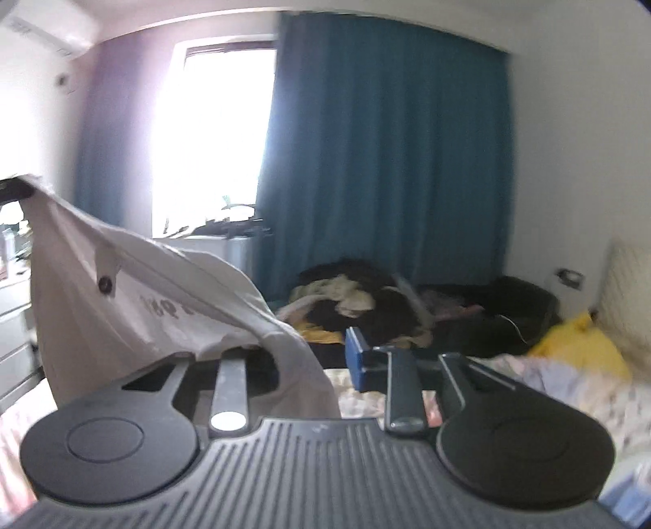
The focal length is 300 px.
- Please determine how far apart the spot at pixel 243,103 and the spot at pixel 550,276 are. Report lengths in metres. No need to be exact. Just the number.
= 2.2
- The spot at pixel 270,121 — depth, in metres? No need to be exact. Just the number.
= 1.6
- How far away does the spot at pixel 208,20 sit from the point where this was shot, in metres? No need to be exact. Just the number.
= 1.6
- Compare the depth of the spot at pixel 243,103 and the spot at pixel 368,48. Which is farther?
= spot at pixel 243,103
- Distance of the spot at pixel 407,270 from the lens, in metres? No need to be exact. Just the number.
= 1.8
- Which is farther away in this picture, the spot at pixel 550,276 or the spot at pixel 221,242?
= spot at pixel 221,242
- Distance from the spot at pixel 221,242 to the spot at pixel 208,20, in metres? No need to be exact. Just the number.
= 1.7
